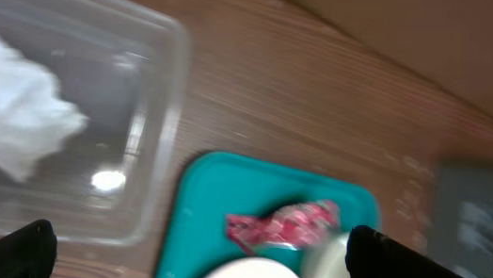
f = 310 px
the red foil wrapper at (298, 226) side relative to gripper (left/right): Right.
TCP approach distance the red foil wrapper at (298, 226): 21.2 cm.
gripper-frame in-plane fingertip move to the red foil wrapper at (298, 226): Right 11.8 cm and down 20.1 cm.
